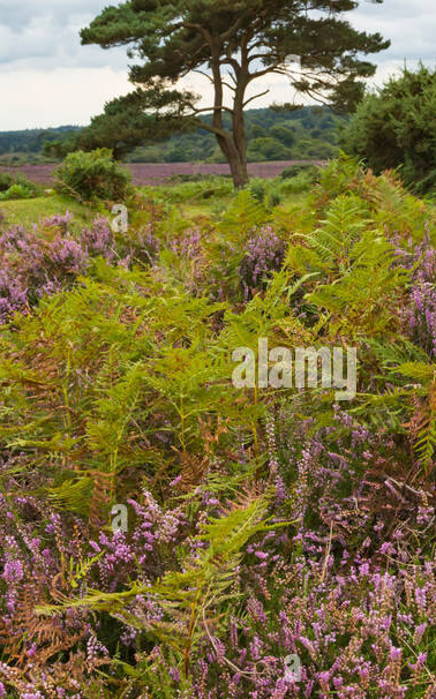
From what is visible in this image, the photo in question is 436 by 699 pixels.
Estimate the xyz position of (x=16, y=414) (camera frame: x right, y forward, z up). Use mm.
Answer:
(-859, 4000, -286)

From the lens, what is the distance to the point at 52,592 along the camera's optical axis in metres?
2.95

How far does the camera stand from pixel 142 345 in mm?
3935

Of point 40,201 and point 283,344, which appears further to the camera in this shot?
point 40,201

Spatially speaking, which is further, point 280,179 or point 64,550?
point 280,179

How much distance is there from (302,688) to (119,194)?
12.2 meters

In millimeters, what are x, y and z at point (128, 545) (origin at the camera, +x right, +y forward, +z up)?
(-300, 3076, -662)

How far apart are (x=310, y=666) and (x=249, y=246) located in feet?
12.2

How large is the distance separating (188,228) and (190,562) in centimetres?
650

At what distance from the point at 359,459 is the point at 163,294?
5.07ft

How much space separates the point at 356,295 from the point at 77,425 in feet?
3.96

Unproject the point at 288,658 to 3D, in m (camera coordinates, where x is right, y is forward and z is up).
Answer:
(0.20, 2.48, -0.86)

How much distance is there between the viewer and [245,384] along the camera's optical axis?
324 centimetres

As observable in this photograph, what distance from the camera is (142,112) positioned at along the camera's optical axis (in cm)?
2999

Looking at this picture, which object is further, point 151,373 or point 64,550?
point 151,373

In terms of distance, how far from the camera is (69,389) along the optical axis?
3.80 m

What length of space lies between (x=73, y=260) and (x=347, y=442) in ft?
14.5

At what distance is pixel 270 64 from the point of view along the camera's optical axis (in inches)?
1200

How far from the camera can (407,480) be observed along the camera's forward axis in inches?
126

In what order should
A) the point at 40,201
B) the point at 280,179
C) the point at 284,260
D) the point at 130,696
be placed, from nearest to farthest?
the point at 130,696 < the point at 284,260 < the point at 40,201 < the point at 280,179

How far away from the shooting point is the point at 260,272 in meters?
5.78

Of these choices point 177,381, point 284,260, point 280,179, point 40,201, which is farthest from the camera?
point 280,179

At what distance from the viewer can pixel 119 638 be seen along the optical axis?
118 inches
